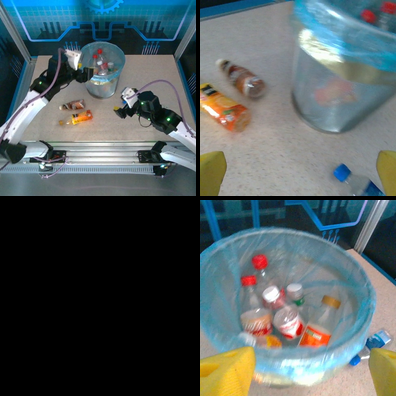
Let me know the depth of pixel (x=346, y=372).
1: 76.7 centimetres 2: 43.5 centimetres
2
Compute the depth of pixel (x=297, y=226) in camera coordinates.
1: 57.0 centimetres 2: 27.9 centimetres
1
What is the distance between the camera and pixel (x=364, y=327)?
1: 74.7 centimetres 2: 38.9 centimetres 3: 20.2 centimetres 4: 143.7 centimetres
3
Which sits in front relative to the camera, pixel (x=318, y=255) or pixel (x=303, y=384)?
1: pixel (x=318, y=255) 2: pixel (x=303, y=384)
2
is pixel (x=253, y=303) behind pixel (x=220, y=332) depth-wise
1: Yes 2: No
1
